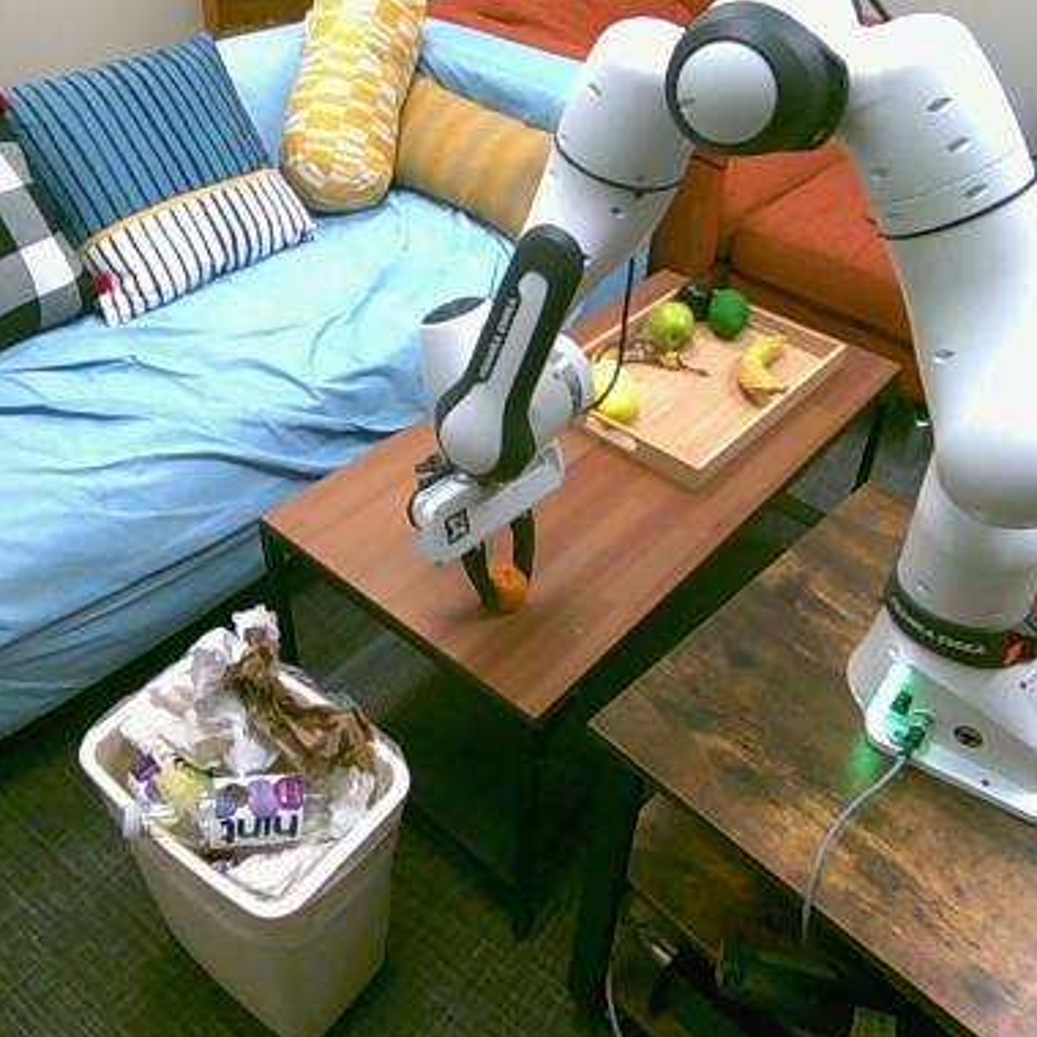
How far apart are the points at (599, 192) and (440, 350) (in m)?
0.257
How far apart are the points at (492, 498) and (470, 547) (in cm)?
5.7
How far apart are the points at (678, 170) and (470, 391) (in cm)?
26.0
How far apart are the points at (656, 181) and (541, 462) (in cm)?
41.4
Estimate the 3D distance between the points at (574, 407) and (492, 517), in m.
0.187
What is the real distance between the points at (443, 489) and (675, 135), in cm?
44.3
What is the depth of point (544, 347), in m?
0.916
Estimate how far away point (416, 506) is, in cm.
109.7
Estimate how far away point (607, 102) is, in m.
0.846
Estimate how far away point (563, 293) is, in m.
0.892
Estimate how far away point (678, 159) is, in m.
0.867
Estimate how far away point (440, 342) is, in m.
1.057
